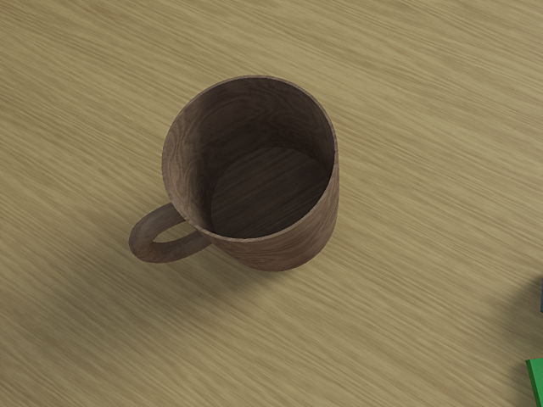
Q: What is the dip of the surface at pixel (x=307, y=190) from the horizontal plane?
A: 0°
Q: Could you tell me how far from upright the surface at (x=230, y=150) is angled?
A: 3°
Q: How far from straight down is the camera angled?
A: 19°
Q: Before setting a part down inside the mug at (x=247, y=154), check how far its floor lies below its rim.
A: 7.1 cm
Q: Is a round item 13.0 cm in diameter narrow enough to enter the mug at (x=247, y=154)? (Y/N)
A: N
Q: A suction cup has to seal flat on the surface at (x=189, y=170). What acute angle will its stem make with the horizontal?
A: 1°
